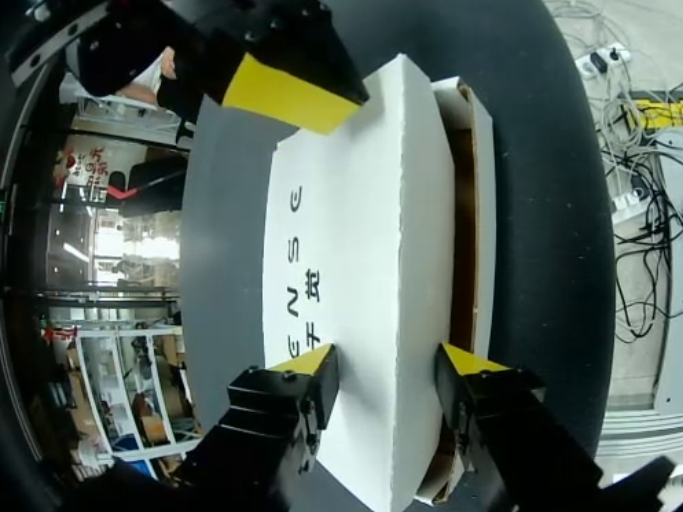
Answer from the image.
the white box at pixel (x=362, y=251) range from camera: 0.113 m.
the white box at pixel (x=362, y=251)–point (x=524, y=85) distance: 0.127 m.
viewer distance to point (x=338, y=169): 0.128 m.
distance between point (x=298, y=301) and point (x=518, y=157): 0.138 m.
